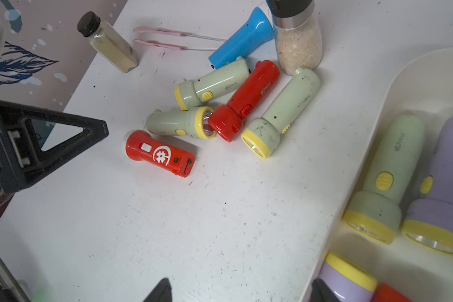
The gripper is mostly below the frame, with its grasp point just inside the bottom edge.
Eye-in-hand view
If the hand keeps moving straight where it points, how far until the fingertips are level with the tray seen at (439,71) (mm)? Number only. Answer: 167
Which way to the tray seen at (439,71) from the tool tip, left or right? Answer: right
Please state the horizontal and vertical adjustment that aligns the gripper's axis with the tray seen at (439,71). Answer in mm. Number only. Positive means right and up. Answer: [190, 67]
